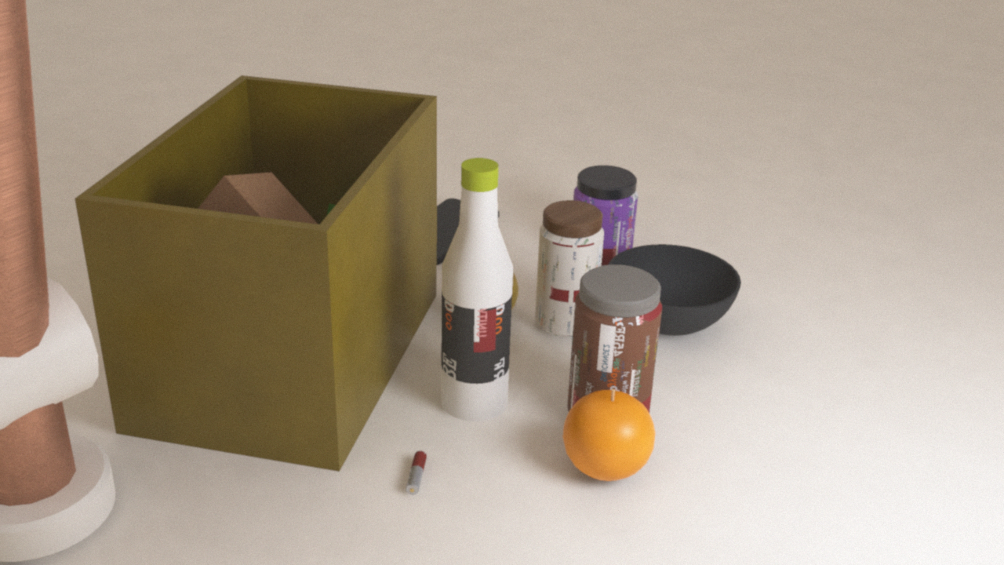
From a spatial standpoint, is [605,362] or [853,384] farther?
[853,384]

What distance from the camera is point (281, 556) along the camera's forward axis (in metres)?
0.807

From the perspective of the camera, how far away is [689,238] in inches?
50.67

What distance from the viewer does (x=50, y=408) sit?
0.782 metres

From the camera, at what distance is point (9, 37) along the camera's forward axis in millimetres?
612

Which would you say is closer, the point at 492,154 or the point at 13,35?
the point at 13,35

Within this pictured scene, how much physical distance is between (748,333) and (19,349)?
0.682m

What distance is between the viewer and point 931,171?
4.880 ft

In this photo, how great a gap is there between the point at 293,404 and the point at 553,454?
221mm

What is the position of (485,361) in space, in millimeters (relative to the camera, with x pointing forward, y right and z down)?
(931, -14, 67)

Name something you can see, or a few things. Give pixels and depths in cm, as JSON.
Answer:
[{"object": "bowl", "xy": [685, 284], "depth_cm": 115.1}, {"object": "bottle", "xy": [476, 302], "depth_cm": 90.1}]

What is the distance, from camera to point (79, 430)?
931 mm

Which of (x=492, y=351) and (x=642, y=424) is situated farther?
(x=492, y=351)

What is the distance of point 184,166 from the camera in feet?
3.177

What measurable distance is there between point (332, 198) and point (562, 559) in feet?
1.547

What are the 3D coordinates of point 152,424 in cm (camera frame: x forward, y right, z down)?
(91.5, -29.3, 11.9)

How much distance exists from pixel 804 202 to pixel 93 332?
85.8cm

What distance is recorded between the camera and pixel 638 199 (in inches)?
54.22
